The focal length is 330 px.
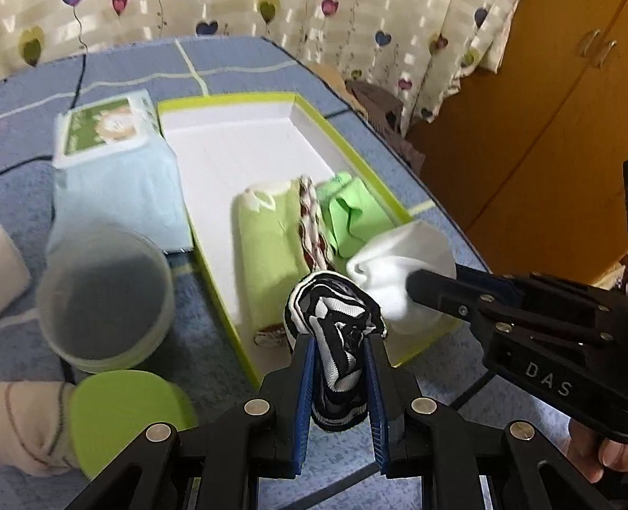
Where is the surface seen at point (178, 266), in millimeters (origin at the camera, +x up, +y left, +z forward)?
(-7, 89, 200)

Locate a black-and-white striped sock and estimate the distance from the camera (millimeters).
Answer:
(334, 324), 126 millimeters

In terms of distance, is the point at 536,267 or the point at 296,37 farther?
the point at 536,267

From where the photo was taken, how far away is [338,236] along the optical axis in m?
0.23

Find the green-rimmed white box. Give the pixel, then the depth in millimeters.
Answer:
(232, 151), 284 millimeters

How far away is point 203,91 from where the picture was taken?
0.34 metres

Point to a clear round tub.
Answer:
(104, 292)

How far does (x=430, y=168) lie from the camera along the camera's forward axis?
104.7 cm

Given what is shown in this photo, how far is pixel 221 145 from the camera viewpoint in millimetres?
285

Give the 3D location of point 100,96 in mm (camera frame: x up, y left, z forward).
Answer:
(192, 263, 296)

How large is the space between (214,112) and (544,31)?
898 mm

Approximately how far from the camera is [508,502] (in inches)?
1.81

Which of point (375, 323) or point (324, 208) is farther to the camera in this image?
point (324, 208)

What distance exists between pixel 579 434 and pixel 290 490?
0.15 metres

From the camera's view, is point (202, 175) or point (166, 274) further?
point (202, 175)

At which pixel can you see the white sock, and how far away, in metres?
(401,271), 0.172 metres

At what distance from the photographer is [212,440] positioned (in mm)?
65

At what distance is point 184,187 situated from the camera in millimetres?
242

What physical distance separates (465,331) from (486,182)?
833 millimetres

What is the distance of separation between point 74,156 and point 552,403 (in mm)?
254

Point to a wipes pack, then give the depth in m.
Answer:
(110, 161), 0.150 m

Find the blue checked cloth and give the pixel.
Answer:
(11, 130)

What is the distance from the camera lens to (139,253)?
0.14m
